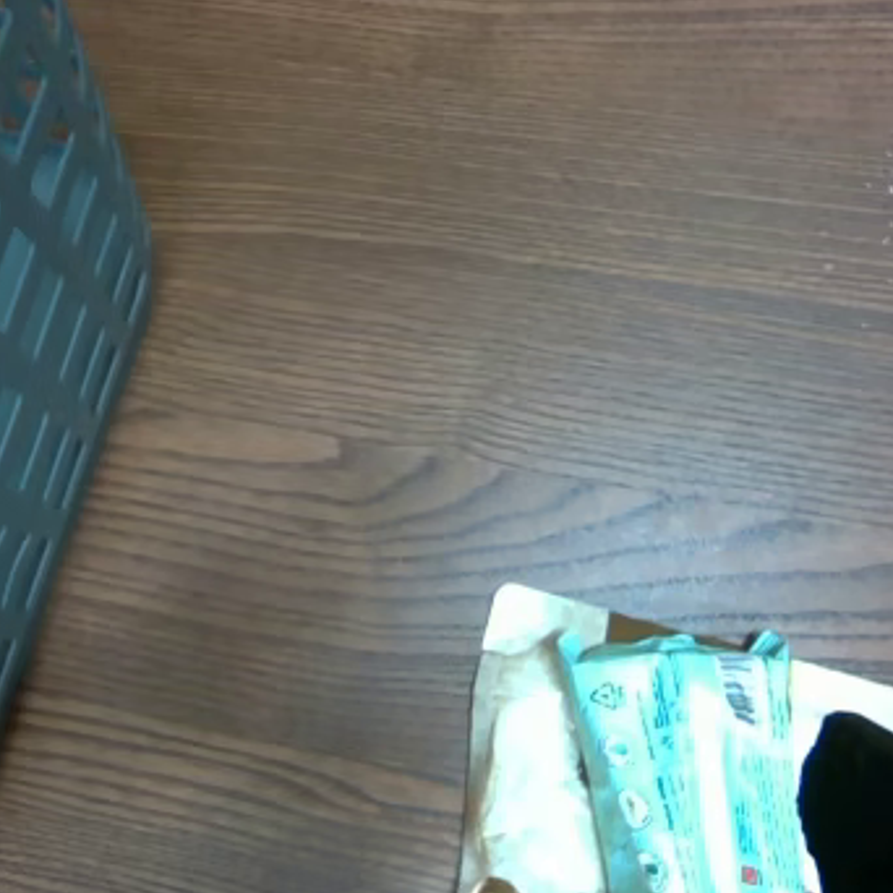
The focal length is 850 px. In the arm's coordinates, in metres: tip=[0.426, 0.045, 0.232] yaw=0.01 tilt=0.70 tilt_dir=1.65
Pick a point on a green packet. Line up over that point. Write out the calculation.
Green packet: pixel (682, 703)
Spot straight below the gripper: (397, 696)
Offset right in the image ≈ 0.097 m
Offset up in the image ≈ -0.001 m
Image right, in the arm's axes = (cos(yaw), sin(yaw)) = (cos(0.01), sin(0.01)) = (1.000, 0.010)
Image up, in the arm's axes = (-sin(yaw), cos(yaw)) = (-0.010, 1.000)
Move = offset right × image right + offset up × image up = 0.097 × (1.000, 0.010) + (-0.001) × (-0.010, 1.000) = (0.097, 0.000) m
New position = tip + move = (0.426, 0.045) + (0.097, 0.000) = (0.523, 0.045) m
Length of the move = √(0.097² + 0.000²) = 0.097 m
Already lined up (within 0.02 m)? 0.097 ≥ 0.02, so no
